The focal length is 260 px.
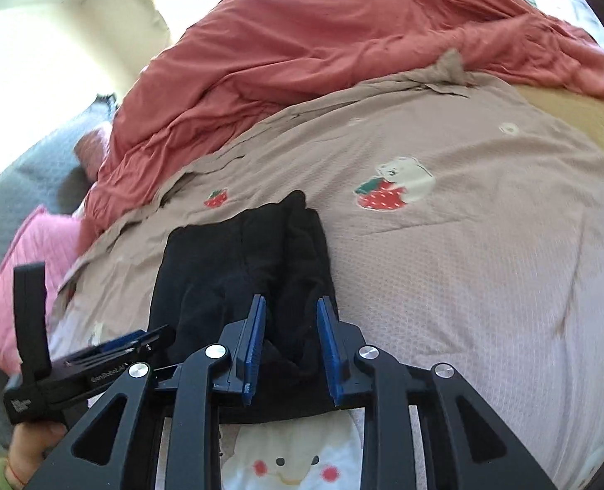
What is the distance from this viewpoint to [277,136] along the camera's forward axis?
18.21 inches

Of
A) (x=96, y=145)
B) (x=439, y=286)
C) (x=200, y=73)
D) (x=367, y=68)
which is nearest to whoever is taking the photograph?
(x=439, y=286)

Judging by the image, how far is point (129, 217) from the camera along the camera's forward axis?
537mm

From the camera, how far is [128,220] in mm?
534

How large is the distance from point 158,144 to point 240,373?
64.9cm

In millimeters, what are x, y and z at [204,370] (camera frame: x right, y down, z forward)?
(-29, 38, 66)

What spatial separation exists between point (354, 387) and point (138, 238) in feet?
1.910

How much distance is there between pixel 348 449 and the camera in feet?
0.428

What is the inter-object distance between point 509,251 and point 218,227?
0.992 feet

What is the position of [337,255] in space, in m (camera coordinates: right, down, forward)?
(0.035, 0.010, 0.249)

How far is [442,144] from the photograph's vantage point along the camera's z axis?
0.275 m

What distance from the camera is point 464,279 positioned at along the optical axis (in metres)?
0.174

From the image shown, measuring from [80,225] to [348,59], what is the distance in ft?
3.215

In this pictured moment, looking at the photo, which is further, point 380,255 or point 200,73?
point 200,73

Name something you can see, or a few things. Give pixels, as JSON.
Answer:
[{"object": "pink pillow", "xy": [62, 242]}]

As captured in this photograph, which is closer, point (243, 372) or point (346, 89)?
point (243, 372)

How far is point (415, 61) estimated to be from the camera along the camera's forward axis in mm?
376

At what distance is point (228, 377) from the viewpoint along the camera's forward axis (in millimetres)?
69
